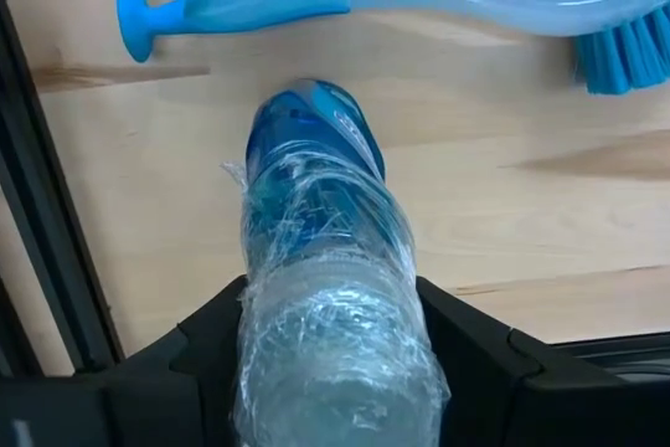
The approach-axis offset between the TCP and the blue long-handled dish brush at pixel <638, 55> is 82 mm.
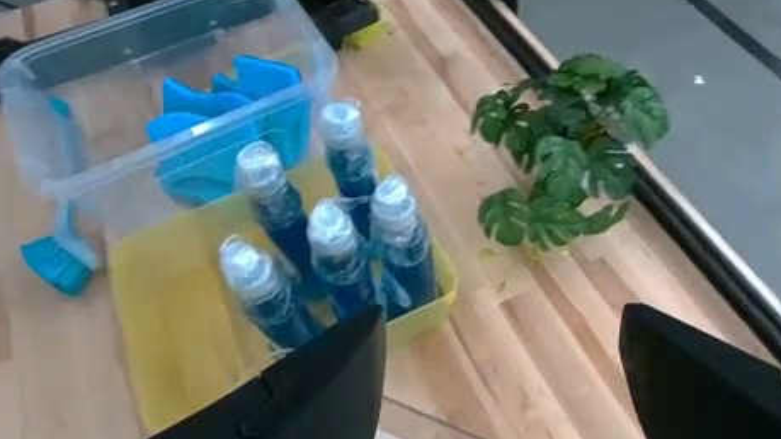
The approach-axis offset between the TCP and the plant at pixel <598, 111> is 402 mm.
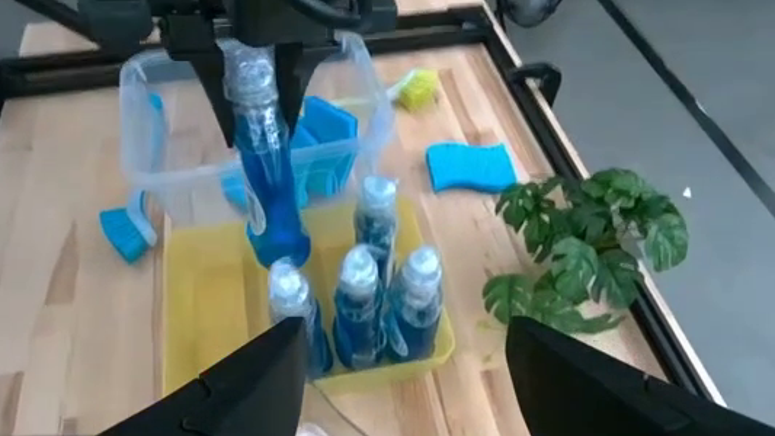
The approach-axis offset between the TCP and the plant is 332 mm.
